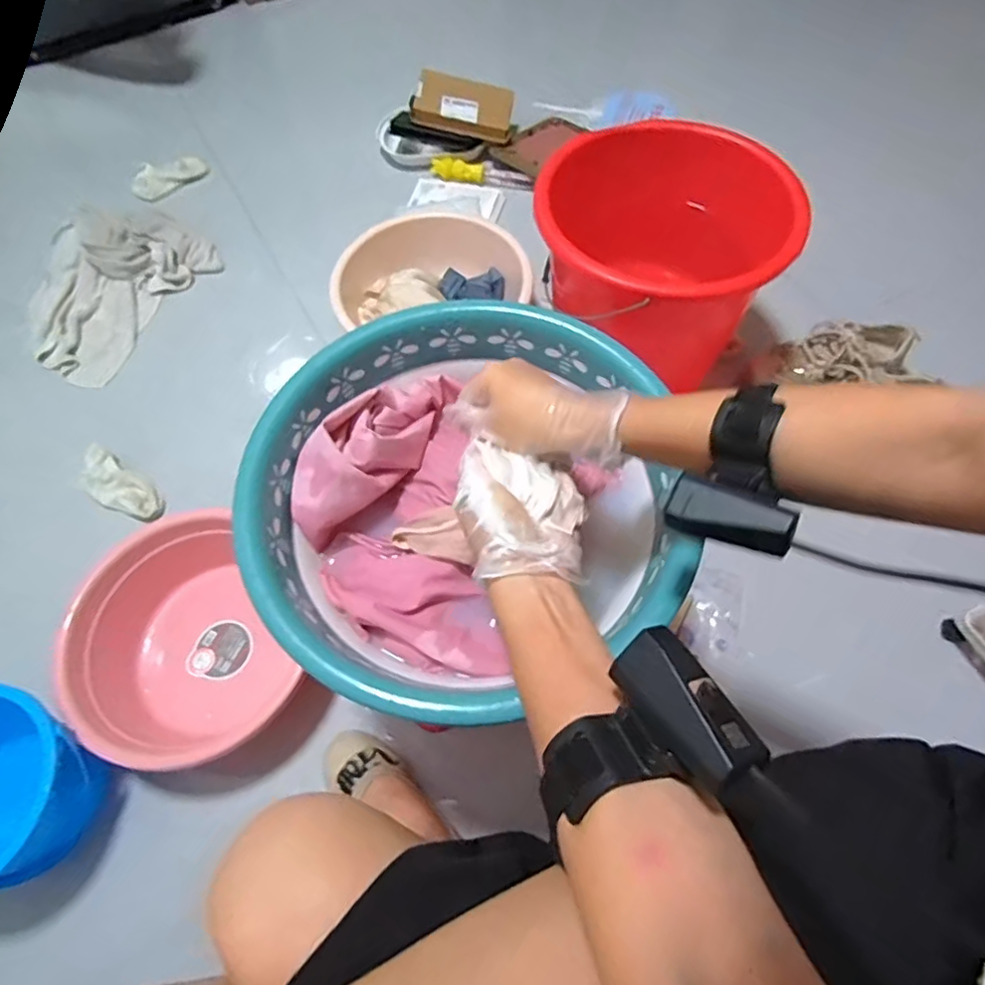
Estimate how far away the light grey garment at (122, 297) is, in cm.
109.4
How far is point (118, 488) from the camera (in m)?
0.900
